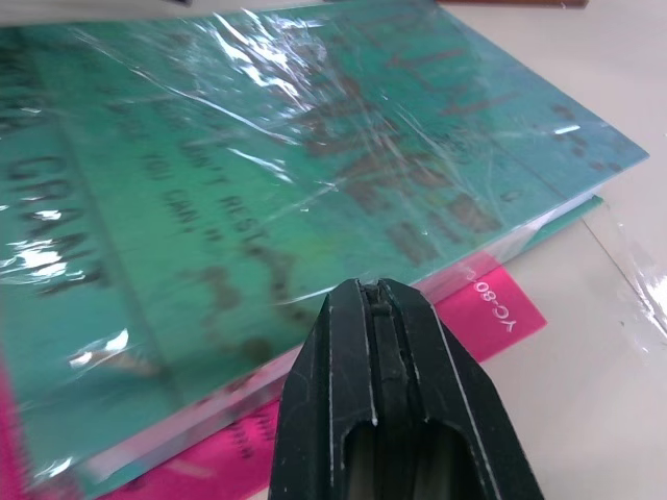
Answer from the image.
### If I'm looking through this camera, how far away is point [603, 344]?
About 0.151 metres.

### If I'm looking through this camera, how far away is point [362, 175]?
About 0.136 metres.

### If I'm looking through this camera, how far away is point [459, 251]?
About 0.123 metres.

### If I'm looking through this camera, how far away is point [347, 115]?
About 0.154 metres.

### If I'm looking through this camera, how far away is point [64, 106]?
About 0.132 metres.

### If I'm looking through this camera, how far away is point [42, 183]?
About 0.110 metres.

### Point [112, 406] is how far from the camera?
Approximately 0.082 metres.

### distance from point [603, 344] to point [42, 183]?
About 0.193 metres.

